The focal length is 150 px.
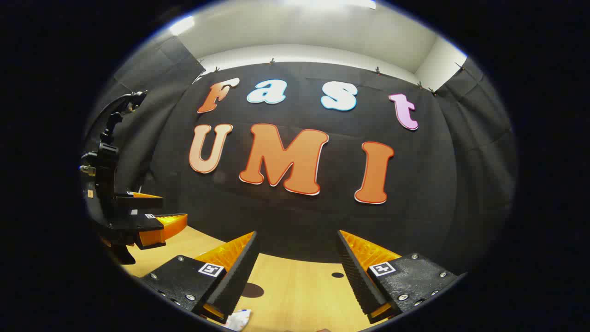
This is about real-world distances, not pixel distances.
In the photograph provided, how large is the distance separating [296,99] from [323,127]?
0.769 feet

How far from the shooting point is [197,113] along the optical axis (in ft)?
2.414

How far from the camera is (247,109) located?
69.1cm

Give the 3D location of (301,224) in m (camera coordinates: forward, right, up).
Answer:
(0.570, 0.017, -0.255)

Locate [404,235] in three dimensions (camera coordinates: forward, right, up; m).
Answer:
(0.501, 0.513, -0.354)

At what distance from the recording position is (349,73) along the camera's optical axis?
27.06 inches

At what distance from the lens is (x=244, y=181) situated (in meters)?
0.620

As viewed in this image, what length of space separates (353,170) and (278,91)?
612mm

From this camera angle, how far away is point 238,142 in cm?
65.4

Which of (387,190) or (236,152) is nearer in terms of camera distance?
(387,190)

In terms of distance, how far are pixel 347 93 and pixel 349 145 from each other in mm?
344

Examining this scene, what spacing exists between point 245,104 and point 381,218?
0.935 m

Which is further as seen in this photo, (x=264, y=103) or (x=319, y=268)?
(x=264, y=103)

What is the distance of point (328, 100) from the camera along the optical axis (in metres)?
0.650

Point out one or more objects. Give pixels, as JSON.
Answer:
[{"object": "dark coaster", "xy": [252, 290]}]

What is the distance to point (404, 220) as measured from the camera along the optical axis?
513 mm

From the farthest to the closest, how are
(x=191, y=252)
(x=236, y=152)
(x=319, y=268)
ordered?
(x=236, y=152) → (x=319, y=268) → (x=191, y=252)

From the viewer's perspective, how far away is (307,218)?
0.570 metres
